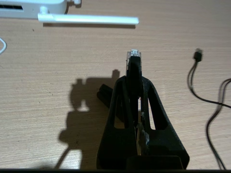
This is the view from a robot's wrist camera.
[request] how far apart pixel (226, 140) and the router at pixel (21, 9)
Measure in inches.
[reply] about 16.5 inches
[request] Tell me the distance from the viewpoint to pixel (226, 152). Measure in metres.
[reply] about 0.254 metres
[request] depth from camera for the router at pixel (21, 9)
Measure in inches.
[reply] about 10.6 inches
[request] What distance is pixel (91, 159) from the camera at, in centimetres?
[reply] about 22.3 centimetres
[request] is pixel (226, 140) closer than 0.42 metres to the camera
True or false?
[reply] true
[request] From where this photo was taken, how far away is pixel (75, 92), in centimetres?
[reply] about 26.0 centimetres
